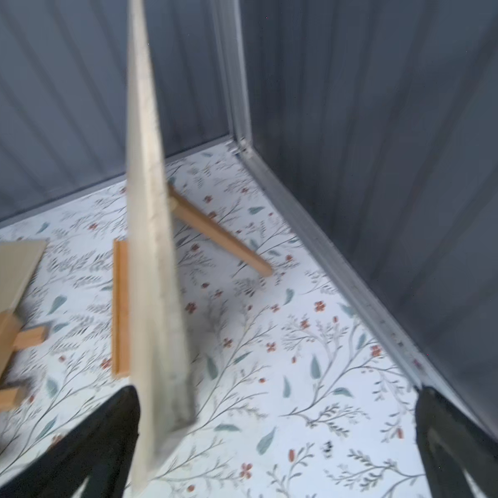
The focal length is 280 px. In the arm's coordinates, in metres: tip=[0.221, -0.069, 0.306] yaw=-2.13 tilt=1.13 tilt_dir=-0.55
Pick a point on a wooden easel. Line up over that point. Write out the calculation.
Wooden easel: at (120, 325)
Spot straight below the gripper: (284, 457)
Gap right in the picture ≈ -0.210 m
Gap up in the picture ≈ 0.124 m
Picture right, in the arm's axes = (cos(yaw), sin(yaw)) = (cos(-2.13), sin(-2.13)) = (-0.531, -0.848)
Picture up, in the arm's axes = (-sin(yaw), cos(yaw)) = (0.848, -0.531)
Move = gap right × picture right + gap up × picture up = -0.210 × (-0.531, -0.848) + 0.124 × (0.848, -0.531) = (0.217, 0.112) m
Target = tip + move = (0.221, -0.069) + (0.217, 0.112) = (0.438, 0.043) m
Distance to move = √(0.217² + 0.112²) = 0.244 m
Already lined up (within 0.02 m)? 0.244 ≥ 0.02, so no
